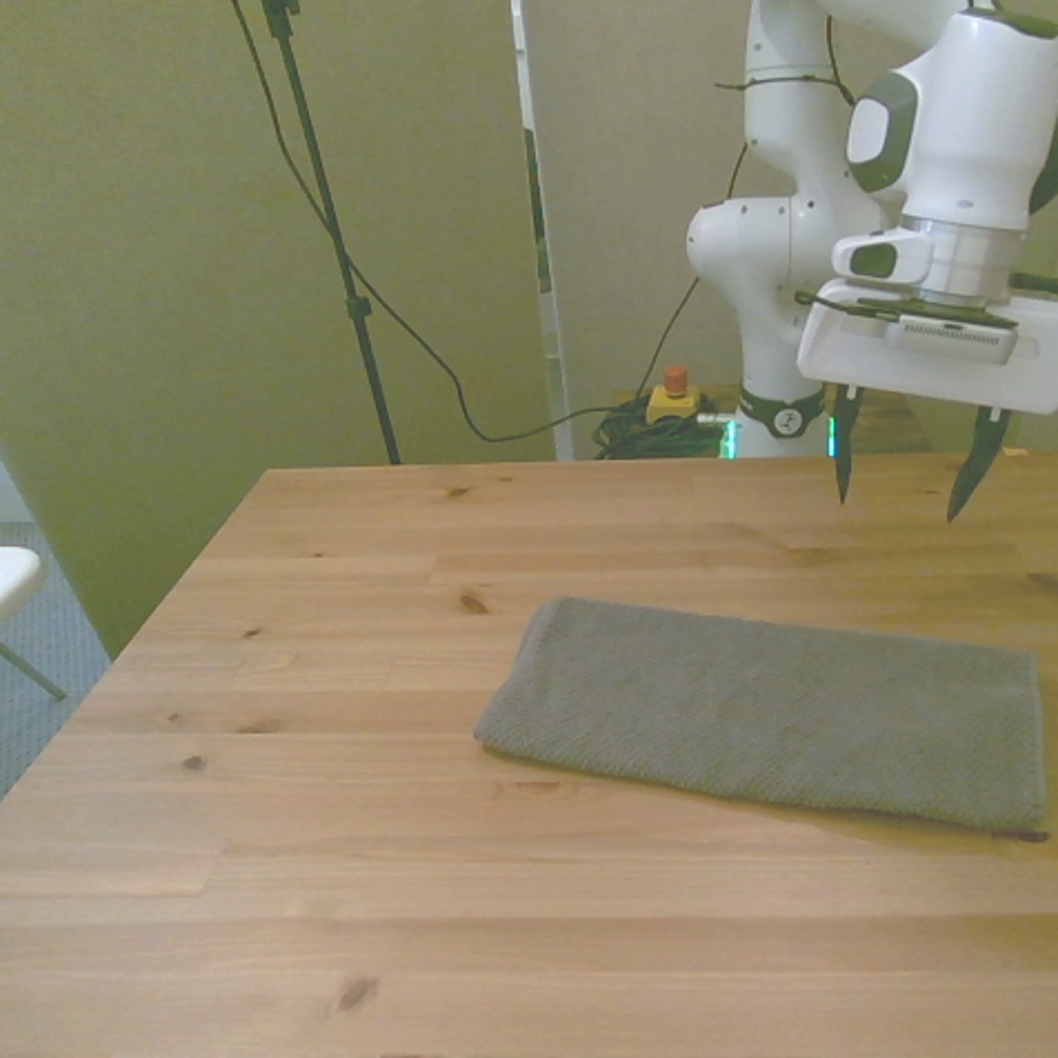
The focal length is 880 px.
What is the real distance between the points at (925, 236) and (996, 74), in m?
0.103
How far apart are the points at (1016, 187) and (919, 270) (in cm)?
7.8
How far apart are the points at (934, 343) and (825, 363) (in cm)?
8.0
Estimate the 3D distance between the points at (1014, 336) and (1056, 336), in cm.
2.8
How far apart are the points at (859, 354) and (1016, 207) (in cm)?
14.2
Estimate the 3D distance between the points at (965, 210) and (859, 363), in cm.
12.8
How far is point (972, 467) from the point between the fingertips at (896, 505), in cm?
6.7
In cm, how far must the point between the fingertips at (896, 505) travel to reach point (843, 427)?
8.3
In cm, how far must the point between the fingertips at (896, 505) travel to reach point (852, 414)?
9.0
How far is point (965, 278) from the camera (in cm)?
60.0
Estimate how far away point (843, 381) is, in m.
0.670
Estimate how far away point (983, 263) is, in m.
0.595
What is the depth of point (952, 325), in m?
0.640
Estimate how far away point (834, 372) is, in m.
0.667
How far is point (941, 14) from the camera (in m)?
0.742
